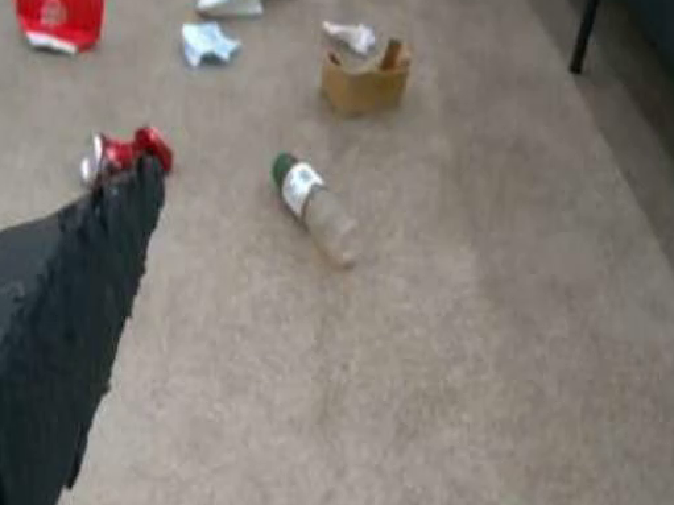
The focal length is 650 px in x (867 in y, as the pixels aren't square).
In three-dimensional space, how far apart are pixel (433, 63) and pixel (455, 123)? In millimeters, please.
198 millimeters
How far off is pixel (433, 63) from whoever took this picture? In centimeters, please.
134.0 centimeters
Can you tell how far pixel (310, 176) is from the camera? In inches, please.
35.8 inches
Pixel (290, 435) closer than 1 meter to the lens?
yes
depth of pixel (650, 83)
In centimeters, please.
142.2 centimeters
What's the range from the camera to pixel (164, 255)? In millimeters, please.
845 millimeters
